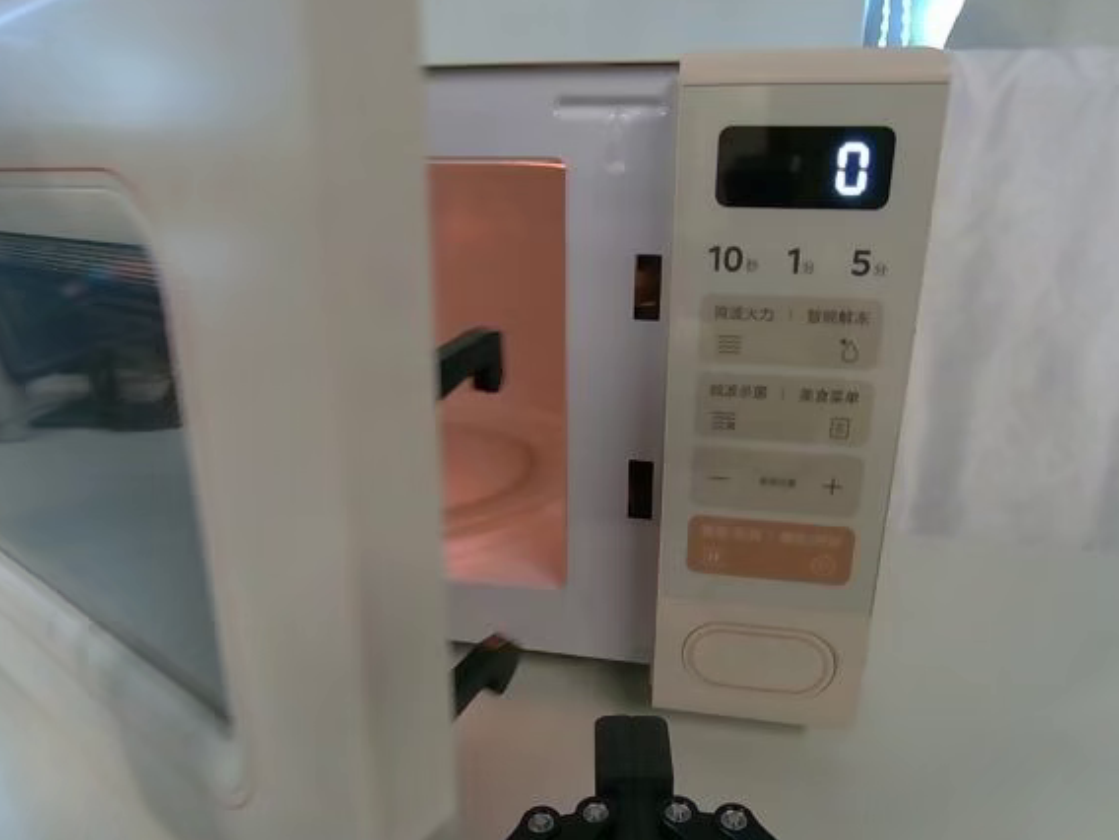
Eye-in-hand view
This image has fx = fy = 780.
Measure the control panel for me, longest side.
That's around 233 mm.

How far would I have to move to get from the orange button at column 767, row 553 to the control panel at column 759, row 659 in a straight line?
Straight line: 45 mm.

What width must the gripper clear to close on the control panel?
Maybe 76 mm.

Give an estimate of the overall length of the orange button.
I make the orange button about 57 mm.

